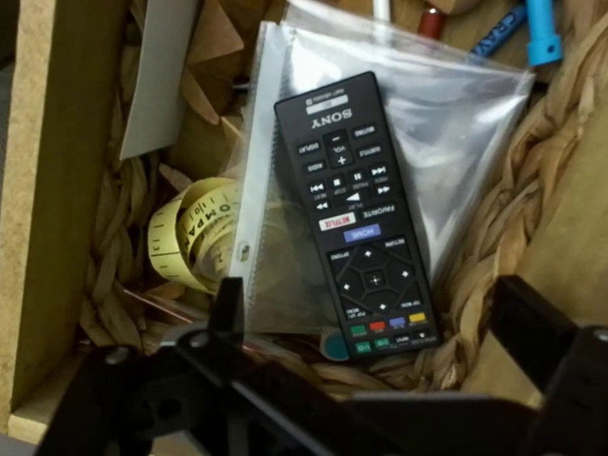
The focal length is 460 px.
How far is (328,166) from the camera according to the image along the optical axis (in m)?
0.202

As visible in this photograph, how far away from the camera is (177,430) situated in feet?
0.375

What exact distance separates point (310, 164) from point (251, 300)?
6.9 cm

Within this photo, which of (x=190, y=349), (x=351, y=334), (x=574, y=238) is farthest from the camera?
(x=351, y=334)

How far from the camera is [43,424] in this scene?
6.53 inches

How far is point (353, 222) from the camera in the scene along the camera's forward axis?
0.674ft

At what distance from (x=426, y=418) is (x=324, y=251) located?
12.4cm

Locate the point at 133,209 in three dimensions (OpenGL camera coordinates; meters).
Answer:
(-0.079, 0.008, -0.212)

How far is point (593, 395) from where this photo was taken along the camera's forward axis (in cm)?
8.9

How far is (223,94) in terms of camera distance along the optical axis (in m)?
0.224

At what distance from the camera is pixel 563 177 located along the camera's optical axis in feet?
0.582

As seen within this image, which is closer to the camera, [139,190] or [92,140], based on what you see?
[92,140]

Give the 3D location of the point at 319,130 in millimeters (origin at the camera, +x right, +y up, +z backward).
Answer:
(6, 42, -199)

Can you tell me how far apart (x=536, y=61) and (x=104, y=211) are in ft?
0.625

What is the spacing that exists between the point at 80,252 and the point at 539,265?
0.580ft

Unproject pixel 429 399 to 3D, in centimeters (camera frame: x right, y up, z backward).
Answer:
(2.6, -3.5, -9.7)

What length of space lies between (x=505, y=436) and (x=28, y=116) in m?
0.148

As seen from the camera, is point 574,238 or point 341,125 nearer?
point 574,238

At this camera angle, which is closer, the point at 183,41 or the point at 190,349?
the point at 190,349

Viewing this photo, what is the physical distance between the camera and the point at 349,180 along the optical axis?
0.201m

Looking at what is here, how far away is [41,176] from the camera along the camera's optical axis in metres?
0.144

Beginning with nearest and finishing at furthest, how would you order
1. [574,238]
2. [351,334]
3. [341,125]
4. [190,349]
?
[190,349]
[574,238]
[341,125]
[351,334]

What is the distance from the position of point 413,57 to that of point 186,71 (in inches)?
4.02
